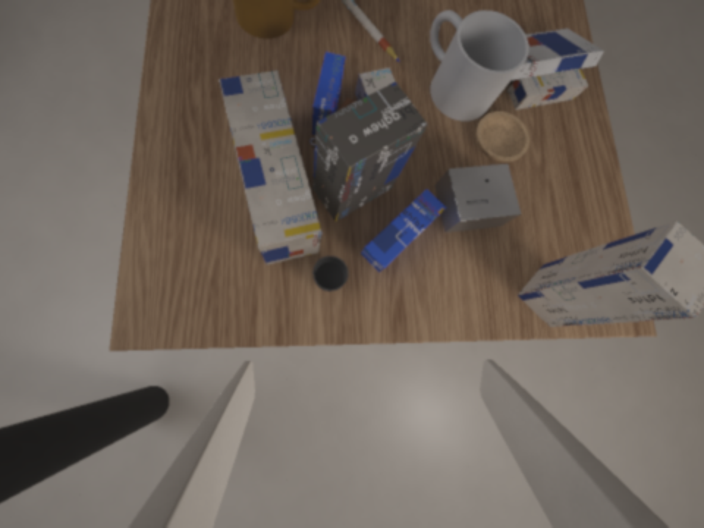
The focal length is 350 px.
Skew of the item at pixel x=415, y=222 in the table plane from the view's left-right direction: 45°
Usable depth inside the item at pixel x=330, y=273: 0.017 m
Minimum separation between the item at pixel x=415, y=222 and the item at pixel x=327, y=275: 0.026 m
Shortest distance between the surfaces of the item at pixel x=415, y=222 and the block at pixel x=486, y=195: 0.006 m
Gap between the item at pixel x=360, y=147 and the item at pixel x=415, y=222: 0.032 m
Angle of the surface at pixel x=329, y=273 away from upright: 90°
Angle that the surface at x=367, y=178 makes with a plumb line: 0°
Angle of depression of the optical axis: 75°
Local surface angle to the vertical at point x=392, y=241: 90°
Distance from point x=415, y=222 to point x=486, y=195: 0.083 m
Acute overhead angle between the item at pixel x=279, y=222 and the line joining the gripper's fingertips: 75°
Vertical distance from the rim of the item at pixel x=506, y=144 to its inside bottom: 0.012 m
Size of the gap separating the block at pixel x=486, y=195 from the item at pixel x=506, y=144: 0.023 m
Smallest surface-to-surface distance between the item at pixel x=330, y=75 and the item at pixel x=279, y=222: 0.029 m
